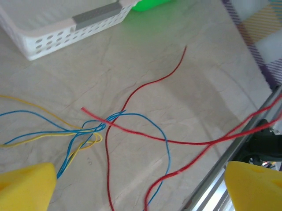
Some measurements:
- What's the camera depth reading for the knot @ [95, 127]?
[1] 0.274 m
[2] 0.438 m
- [1]
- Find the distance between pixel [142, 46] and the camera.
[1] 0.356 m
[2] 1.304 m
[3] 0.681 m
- [1]
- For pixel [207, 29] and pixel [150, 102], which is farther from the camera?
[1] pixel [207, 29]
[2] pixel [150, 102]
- [1]
